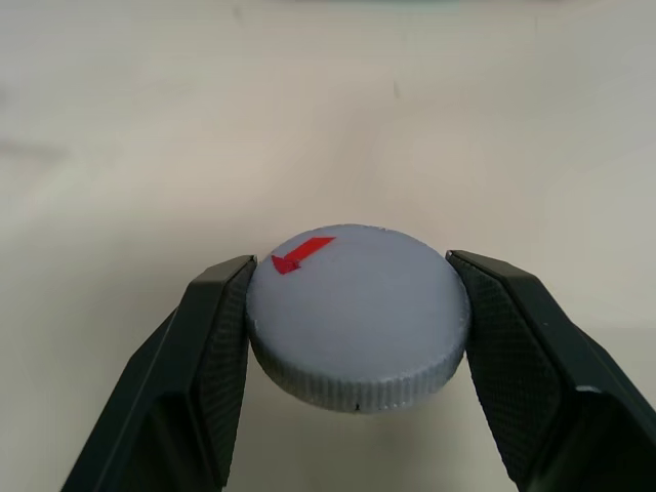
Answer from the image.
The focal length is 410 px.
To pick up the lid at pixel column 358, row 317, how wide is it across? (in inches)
1.7 in.
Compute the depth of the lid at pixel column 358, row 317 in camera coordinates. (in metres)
0.078 m.
